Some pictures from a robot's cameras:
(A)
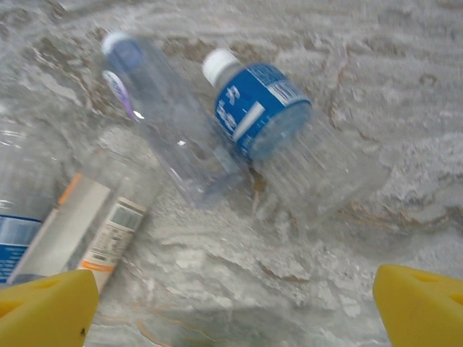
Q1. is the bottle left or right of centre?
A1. right

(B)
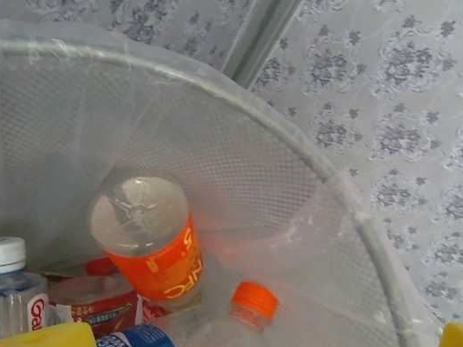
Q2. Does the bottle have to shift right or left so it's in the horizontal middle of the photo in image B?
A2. right

